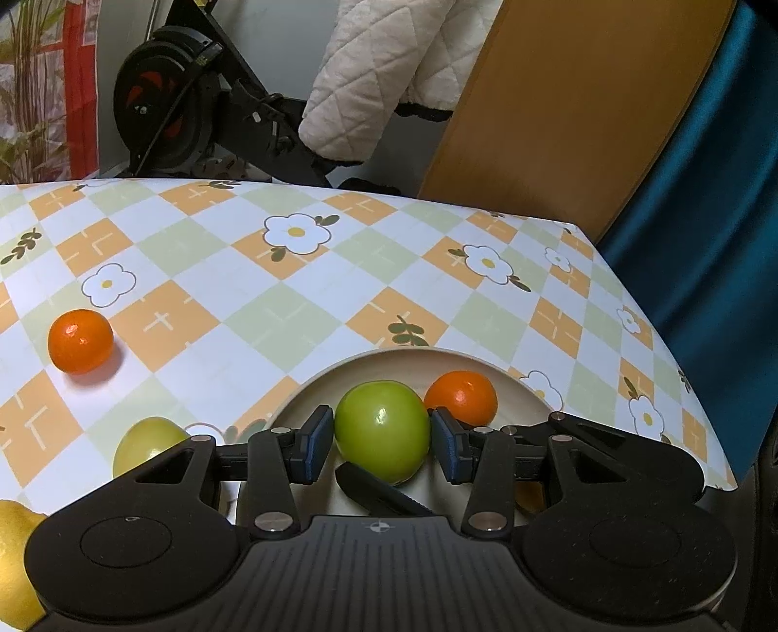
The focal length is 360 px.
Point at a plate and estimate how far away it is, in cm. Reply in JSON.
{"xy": [417, 367], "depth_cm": 20.4}
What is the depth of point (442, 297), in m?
0.281
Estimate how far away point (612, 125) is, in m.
0.383
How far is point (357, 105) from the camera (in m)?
0.556
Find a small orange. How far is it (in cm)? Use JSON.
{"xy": [82, 334], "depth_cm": 14.2}
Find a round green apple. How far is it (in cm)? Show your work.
Position in the image: (382, 422)
Edges: (339, 402), (427, 451)
Apparent span = √((427 − 339)² + (451 − 402)²) = 101 px
Actual span ≈ 4.3 cm
Distance = focal length × actual span ÷ apparent span = 360 × 4.3 ÷ 101 = 15.3 cm
